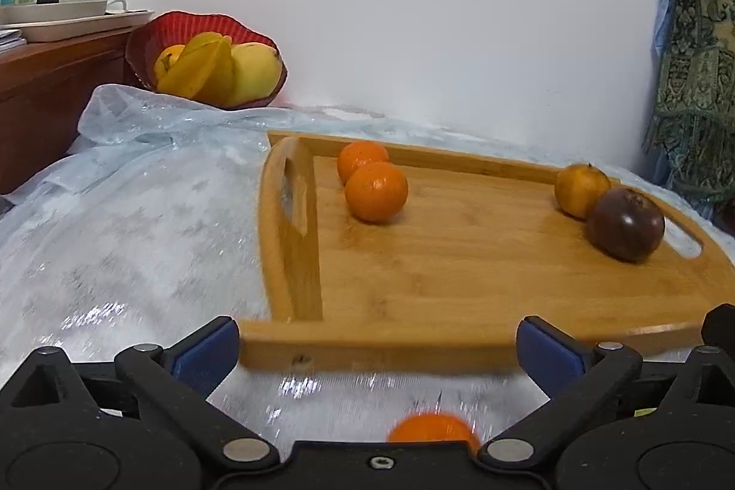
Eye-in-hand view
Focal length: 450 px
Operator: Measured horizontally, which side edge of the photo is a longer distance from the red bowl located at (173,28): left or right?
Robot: right
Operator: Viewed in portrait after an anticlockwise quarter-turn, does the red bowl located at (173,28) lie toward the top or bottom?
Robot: bottom
